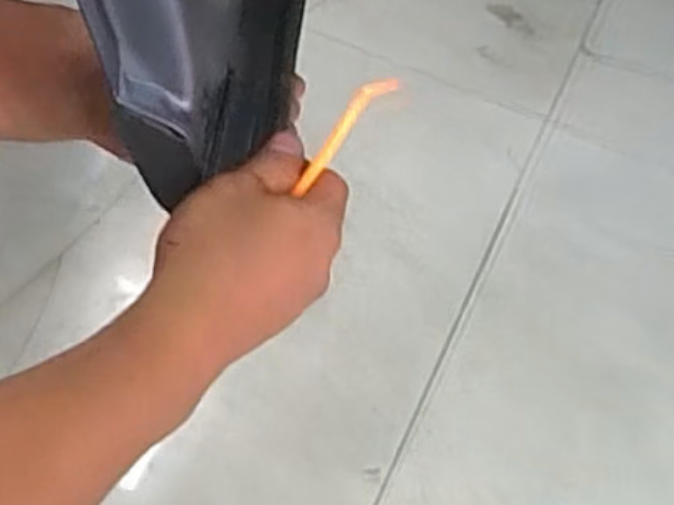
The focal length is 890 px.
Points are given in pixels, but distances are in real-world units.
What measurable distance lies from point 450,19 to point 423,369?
0.414m

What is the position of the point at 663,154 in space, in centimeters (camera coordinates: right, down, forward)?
(31.0, -9.7, 92.5)

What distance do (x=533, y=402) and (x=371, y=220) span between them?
0.206 m

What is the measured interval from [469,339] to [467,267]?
0.068m

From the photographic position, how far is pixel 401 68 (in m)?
0.921

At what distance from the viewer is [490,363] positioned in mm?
773

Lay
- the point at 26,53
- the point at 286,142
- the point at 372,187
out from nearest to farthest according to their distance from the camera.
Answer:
the point at 26,53 → the point at 286,142 → the point at 372,187

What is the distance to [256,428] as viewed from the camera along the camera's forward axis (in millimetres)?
713

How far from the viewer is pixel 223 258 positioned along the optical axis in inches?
13.40

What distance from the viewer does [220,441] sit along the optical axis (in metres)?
0.701

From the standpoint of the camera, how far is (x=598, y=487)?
2.368 feet

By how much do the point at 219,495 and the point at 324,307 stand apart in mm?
188

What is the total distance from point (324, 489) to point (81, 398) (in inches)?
16.84

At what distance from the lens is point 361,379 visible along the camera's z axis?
748mm

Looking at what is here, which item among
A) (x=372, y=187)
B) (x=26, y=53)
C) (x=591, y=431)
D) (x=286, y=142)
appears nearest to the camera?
(x=26, y=53)

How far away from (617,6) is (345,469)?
0.626 meters

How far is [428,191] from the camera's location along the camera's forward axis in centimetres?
84.2

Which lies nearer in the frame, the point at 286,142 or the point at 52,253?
the point at 286,142

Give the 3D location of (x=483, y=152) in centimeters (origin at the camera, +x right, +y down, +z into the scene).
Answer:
(13.4, -9.5, 87.4)

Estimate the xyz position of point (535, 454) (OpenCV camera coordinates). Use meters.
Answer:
(0.150, 0.158, 0.733)

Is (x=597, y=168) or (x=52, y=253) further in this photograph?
(x=597, y=168)

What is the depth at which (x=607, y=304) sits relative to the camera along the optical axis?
813mm

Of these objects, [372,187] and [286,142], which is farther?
[372,187]
